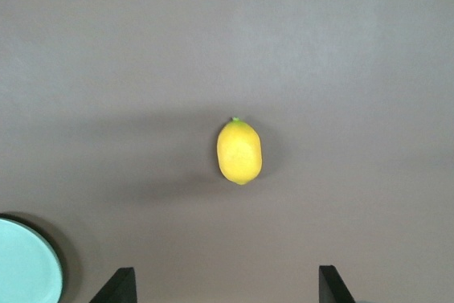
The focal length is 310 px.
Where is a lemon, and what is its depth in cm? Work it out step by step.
Pixel: (239, 150)
Endpoints: (239, 118), (239, 184)
Size in pixels = 184 - 118 = 66 px
True size: about 9.2 cm
Distance from the camera = focal length * true size / size in pixels = 310 * 9.2 / 66 = 43.2 cm
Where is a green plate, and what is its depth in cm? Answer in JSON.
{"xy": [22, 272], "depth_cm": 50.1}
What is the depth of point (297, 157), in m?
0.465
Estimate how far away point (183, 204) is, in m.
0.483
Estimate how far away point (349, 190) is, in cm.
47.9
